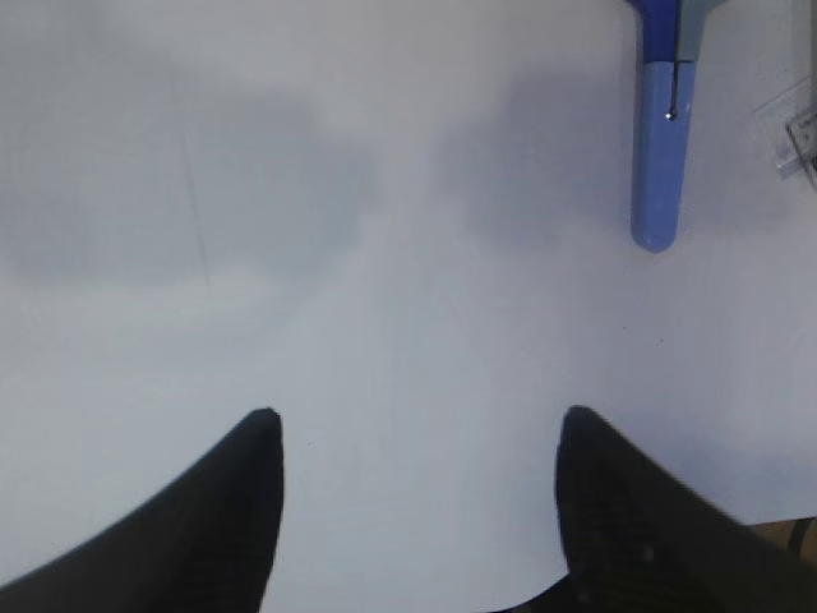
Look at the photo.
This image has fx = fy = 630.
The approach depth from the fingertips to the blue scissors is about 14.1 cm.
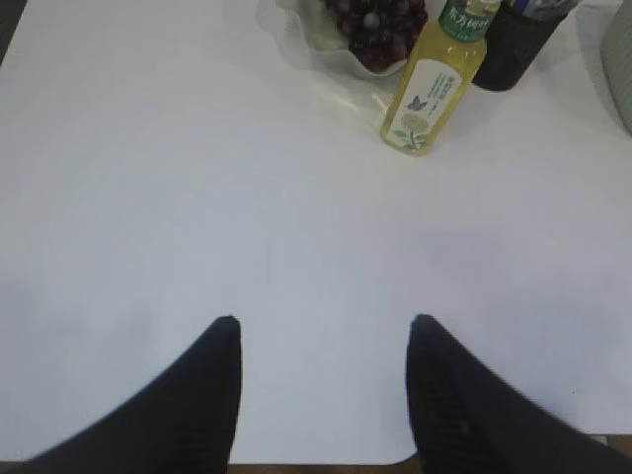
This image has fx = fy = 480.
The approach depth from the fingertips to the bottle is about 33.8 cm.
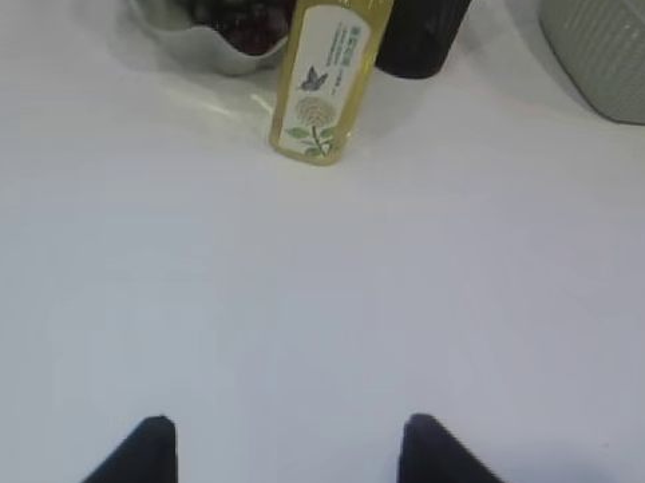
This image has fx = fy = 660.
The approach depth from the fingertips to the bottle at pixel 337,22 is about 34.2 cm.
